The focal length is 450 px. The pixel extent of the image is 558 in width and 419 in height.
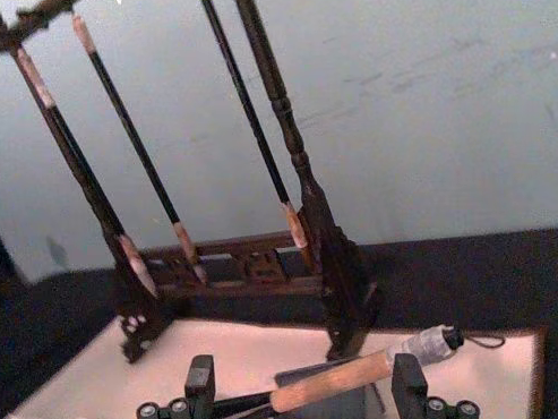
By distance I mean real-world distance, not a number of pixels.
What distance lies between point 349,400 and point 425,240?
269 mm

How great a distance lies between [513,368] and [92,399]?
0.39 meters

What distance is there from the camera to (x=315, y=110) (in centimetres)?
48.2

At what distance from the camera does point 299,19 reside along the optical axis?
442 millimetres

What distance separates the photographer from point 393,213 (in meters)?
0.49

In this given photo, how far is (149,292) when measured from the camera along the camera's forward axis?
1.593 feet

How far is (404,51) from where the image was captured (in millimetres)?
409

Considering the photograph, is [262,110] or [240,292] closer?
[240,292]

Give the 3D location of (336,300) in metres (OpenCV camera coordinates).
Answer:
(0.045, 0.071, 0.342)

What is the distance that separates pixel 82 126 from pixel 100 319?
28.8cm

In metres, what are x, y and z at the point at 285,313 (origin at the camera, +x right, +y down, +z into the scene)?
(0.007, 0.106, 0.451)

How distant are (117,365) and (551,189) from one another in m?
0.48

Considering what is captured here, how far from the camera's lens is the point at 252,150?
0.55m

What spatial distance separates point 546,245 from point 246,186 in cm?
34.4

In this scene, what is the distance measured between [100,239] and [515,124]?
68.8 cm

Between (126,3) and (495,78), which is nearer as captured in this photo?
(495,78)

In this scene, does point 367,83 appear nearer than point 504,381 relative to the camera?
No

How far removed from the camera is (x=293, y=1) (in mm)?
436

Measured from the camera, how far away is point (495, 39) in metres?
0.37

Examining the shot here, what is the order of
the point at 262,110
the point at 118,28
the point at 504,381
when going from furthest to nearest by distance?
1. the point at 118,28
2. the point at 262,110
3. the point at 504,381

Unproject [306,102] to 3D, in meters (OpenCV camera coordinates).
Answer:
(0.029, -0.114, 0.482)

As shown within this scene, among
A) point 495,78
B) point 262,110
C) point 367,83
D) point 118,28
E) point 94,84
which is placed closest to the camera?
point 495,78

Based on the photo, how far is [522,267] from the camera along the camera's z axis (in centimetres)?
37.6
